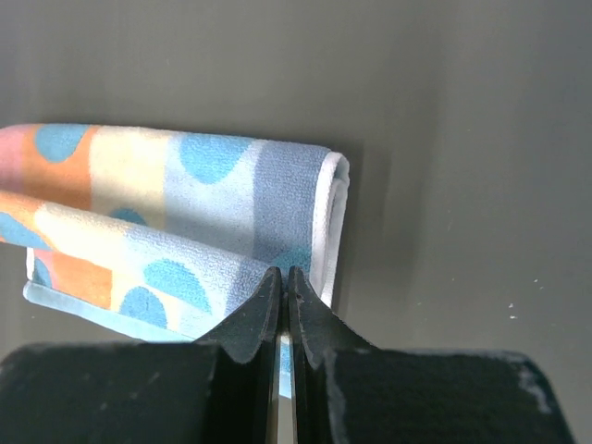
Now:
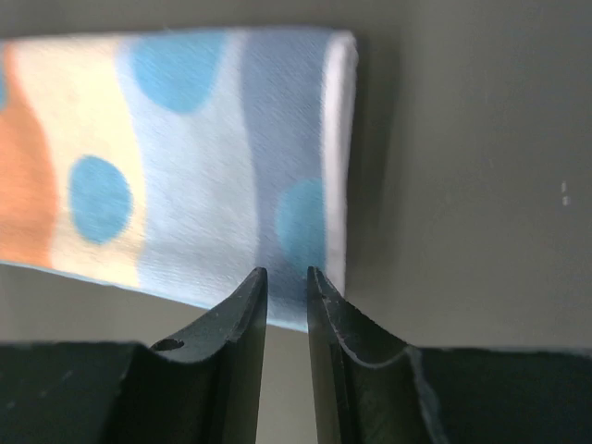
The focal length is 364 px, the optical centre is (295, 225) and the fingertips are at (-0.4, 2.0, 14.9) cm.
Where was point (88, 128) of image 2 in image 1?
[129, 183]
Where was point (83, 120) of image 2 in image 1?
[127, 178]
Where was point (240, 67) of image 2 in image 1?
[255, 161]
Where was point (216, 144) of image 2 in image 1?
[230, 211]
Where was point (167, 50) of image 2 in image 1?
[205, 142]
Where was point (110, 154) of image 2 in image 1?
[141, 204]
